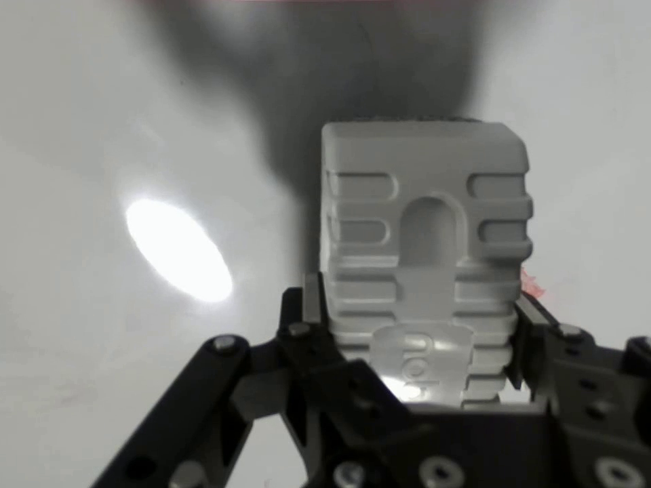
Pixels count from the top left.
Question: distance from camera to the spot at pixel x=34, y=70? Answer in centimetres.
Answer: Looks like 15.9 centimetres.

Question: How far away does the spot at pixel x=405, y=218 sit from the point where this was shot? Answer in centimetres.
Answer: Roughly 13.5 centimetres.

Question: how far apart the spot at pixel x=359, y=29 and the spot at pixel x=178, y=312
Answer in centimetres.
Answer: Roughly 13.8 centimetres in a straight line.

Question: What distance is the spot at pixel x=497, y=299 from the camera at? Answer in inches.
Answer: Close to 5.5 inches.

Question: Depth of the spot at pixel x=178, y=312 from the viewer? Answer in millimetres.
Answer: The camera is 217 millimetres from the spot at pixel x=178, y=312.

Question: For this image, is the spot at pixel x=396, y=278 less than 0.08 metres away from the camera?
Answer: no

